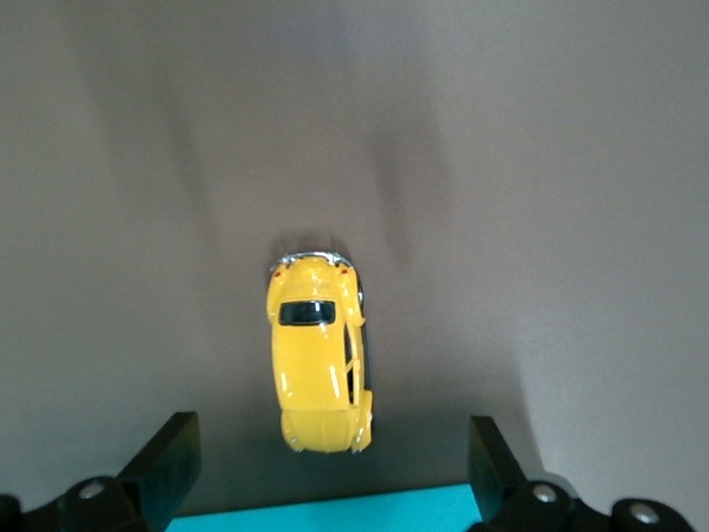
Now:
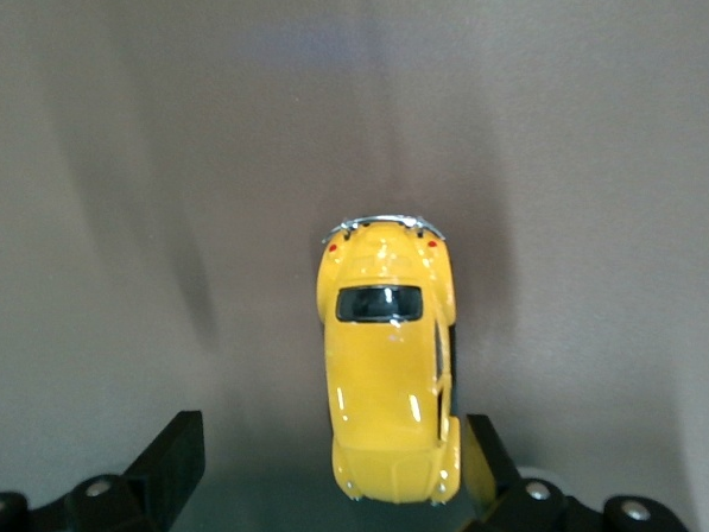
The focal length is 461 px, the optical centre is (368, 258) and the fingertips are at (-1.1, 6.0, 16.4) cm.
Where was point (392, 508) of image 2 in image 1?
[325, 457]
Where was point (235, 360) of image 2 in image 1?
[209, 351]
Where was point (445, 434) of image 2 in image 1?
[358, 401]
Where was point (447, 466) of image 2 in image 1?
[361, 424]
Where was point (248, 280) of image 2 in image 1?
[219, 292]
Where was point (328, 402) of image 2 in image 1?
[275, 384]
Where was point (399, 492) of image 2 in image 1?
[328, 444]
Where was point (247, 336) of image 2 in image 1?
[217, 333]
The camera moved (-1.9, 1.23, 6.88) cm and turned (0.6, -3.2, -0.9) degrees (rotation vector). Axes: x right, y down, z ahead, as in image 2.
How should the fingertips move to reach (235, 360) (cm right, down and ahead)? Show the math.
In image 1: (209, 351)
Lens distortion: small
Without the rotation = (209, 351) rotated by (-0.6, 3.2, 0.9) degrees = (236, 352)
Shift in y = 352 - 360 = -8 px, too small to triangulate
Depth by eye ≈ 18.1 cm
Right of the camera = (x - centre x) · depth / focal length = (235 - 368) · 18.1 / 461 = -5.2 cm
Down from the camera = (y - centre y) · depth / focal length = (360 - 258) · 18.1 / 461 = 4.0 cm
Offset = (right, down, depth) - fingertips = (-5.2, 4.0, 18.1) - (-1.1, 6.0, 16.4) = (-4.1, -2.0, 1.7) cm
Between the fingers? no
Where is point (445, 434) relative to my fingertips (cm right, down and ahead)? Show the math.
In image 1: (358, 401)
Lens distortion: small
Without the rotation = (358, 401) rotated by (-0.6, 3.2, 0.9) degrees = (381, 406)
Shift in x = 381 - 445 = -64 px
Pixels from centre = 381 - 368 = 13 px
Depth = (focal length · move right - pixels from centre · move ahead) / shift = (461 · (-1.9) - 13 · 6.88) / (-64) = (-875.9 - 89.44) / (-64) = -965.34 / (-64) = 15.1 cm
Right of the camera = (x - centre x) · depth / focal length = (445 - 368) · 15.1 / 461 = 2.5 cm
Down from the camera = (y - centre y) · depth / focal length = (434 - 258) · 15.1 / 461 = 5.8 cm
Offset = (right, down, depth) - fingertips = (2.5, 5.8, 15.1) - (-1.1, 6.0, 16.4) = (3.6, -0.2, -1.3) cm
Between the fingers? maybe
